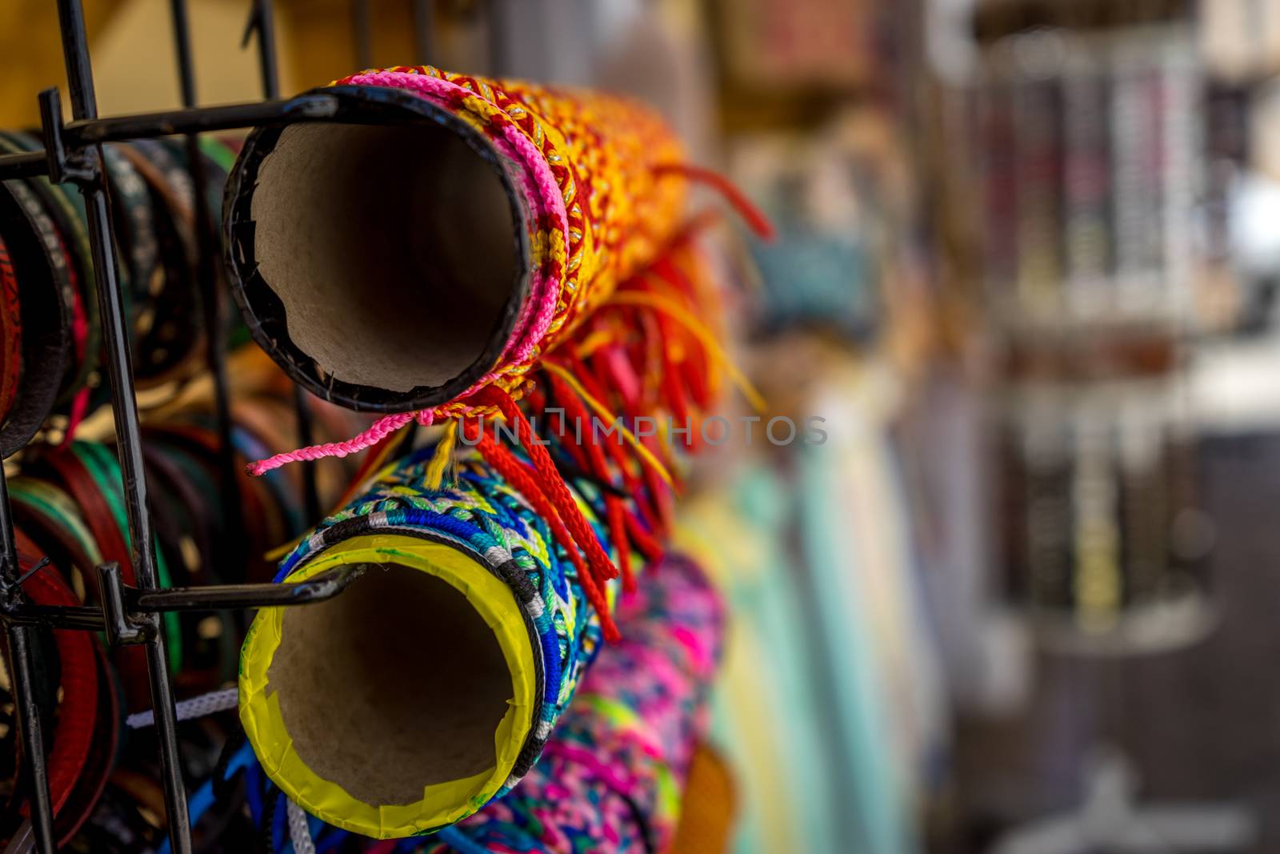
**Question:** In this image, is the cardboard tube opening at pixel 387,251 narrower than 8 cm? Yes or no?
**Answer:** Yes.

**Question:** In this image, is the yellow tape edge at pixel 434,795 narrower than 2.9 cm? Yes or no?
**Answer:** No.

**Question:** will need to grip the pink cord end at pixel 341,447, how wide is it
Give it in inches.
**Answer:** Around 0.1 in, I'd say.

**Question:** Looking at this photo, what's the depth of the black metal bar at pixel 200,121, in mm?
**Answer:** The black metal bar at pixel 200,121 sits about 292 mm away.

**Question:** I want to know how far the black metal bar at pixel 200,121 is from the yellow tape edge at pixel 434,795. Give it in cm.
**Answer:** Roughly 14.0 cm.

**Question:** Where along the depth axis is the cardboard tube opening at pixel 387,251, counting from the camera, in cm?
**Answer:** Estimated at 34.6 cm.

